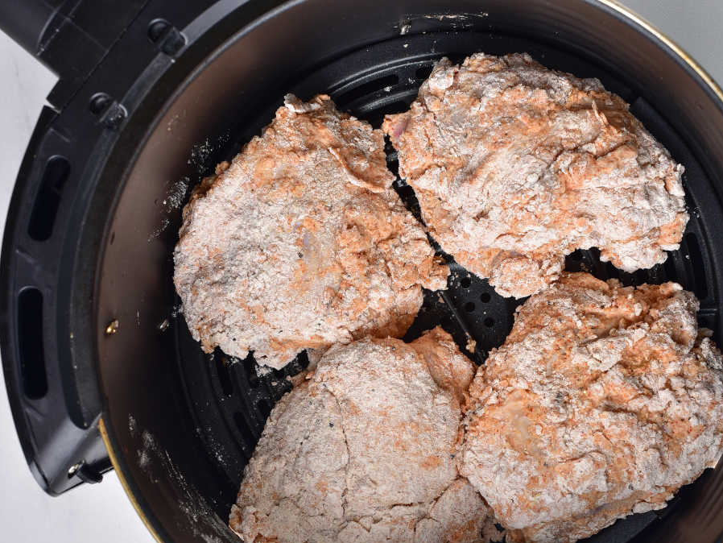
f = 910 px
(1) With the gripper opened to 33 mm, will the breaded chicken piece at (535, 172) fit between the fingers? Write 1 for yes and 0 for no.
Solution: 0
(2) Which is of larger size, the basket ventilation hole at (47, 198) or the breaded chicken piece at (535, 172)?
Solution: the breaded chicken piece
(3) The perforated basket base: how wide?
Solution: 210 mm
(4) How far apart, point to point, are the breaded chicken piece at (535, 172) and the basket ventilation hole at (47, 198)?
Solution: 154 mm
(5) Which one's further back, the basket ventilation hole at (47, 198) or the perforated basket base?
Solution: the perforated basket base
